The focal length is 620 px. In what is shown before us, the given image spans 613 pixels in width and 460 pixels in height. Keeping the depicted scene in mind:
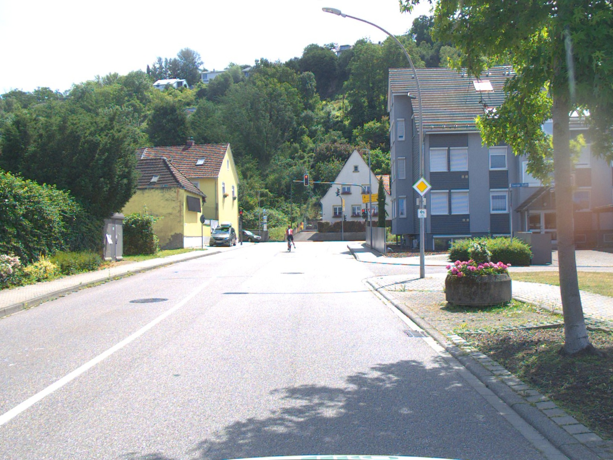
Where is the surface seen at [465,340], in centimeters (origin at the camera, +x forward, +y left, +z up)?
(813, -210, -139)

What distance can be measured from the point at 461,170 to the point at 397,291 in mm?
26387

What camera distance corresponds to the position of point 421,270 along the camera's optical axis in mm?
23099

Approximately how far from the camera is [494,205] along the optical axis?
3944 centimetres

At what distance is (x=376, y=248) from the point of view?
4022 centimetres

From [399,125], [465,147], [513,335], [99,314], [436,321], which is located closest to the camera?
[513,335]

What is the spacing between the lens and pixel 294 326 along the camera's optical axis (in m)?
9.72

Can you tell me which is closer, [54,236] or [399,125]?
[54,236]

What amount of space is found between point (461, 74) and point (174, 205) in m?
42.1

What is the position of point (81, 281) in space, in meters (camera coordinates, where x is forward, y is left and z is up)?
(19.89, 7.20, -1.56)

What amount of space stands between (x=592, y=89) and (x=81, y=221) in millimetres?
21293

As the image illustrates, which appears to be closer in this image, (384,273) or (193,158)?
(384,273)

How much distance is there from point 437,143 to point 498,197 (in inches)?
201

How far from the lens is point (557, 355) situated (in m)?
6.56

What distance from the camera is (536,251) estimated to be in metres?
26.1

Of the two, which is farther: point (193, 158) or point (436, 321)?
point (193, 158)

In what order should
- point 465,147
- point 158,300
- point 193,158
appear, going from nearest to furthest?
point 158,300 < point 465,147 < point 193,158

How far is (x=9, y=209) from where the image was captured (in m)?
17.9

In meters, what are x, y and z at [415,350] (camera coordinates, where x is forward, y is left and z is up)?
(7.73, -1.37, -1.44)

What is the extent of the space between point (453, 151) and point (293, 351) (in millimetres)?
33962

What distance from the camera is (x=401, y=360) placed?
7245 millimetres

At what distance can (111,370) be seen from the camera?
22.7 ft

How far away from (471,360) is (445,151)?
33.8 m
